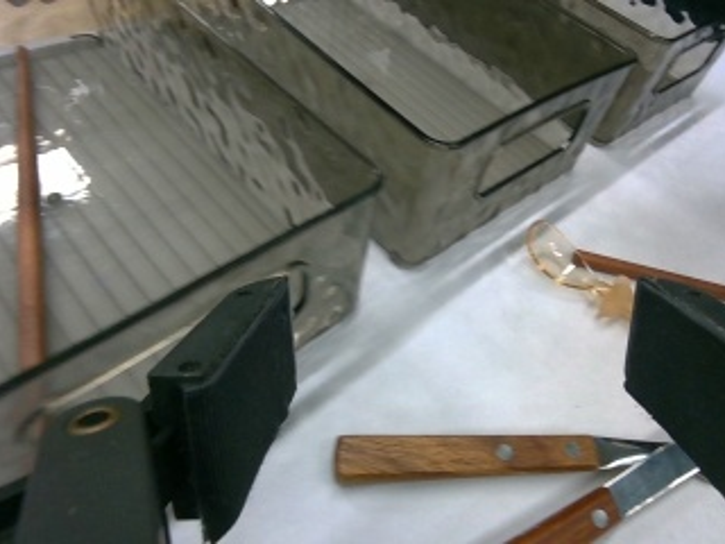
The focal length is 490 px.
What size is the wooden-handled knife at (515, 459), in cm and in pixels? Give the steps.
Actual span ≈ 12.1 cm
Opposite edges: (336, 459), (644, 459)
Span in pixels = 644 - 336 = 308 px
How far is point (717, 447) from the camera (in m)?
0.077
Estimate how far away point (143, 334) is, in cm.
12.2
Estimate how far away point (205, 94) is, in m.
0.232
